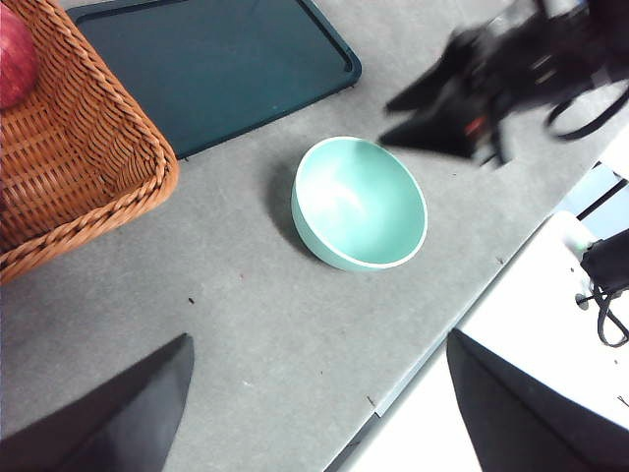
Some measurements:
1. What's the distance between the gripper's fingertips and the bowl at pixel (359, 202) in millimeters?
312
